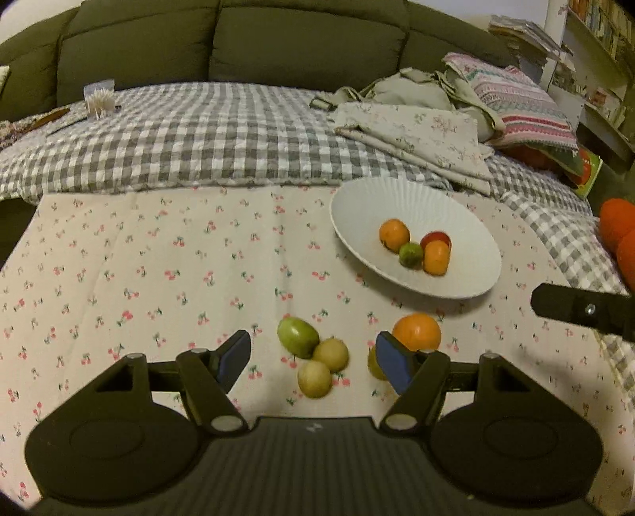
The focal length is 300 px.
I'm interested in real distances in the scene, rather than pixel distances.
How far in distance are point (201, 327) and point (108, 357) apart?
9.1cm

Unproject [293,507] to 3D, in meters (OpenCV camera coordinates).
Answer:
(-0.003, 0.040, 0.037)

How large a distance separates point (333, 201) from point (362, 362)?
18.0 centimetres

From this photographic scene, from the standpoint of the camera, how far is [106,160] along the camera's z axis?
341 mm

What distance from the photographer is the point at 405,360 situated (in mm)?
104

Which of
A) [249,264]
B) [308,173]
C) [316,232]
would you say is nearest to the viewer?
[249,264]

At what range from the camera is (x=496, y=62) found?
753mm

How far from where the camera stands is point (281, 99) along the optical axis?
631 mm

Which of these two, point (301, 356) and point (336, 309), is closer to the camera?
point (301, 356)

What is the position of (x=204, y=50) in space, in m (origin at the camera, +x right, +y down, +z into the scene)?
(-0.332, -0.656, 0.674)

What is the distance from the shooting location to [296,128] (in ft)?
1.464

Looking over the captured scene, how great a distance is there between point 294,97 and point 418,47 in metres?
0.492

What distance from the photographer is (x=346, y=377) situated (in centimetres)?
22.5

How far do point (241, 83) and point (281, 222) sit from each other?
64.7 centimetres

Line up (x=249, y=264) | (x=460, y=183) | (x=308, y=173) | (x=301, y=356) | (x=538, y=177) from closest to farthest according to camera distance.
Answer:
(x=301, y=356), (x=249, y=264), (x=308, y=173), (x=460, y=183), (x=538, y=177)

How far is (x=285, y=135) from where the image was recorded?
1.389 feet

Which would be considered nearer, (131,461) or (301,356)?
(131,461)

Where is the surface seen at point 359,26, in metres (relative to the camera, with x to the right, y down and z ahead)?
(0.140, -0.729, 0.670)

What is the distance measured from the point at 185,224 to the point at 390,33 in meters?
0.859

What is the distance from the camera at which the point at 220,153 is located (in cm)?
38.3

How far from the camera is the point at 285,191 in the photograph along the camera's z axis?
15.49 inches

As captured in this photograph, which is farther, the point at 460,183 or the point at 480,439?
the point at 460,183

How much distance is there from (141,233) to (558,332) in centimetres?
53.0
